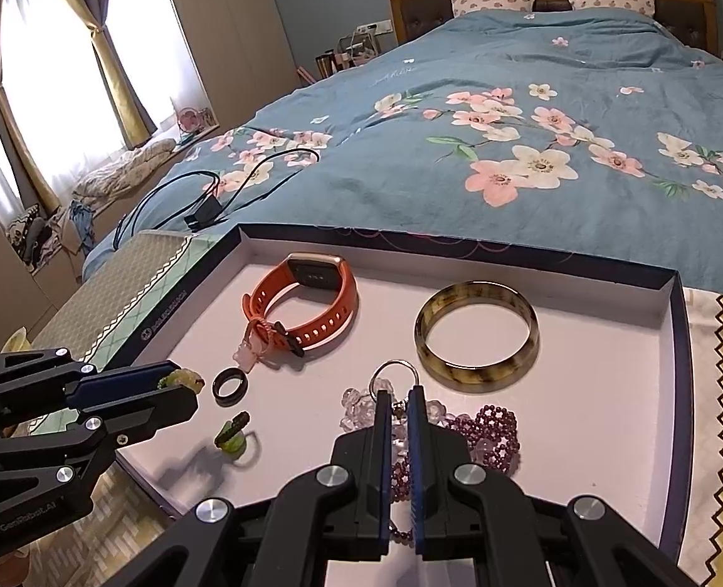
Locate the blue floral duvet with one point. (520, 137)
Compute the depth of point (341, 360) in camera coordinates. 20.2 centimeters
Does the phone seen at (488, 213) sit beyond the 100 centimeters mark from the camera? I'd need a view that shows the phone, and this one doesn't.
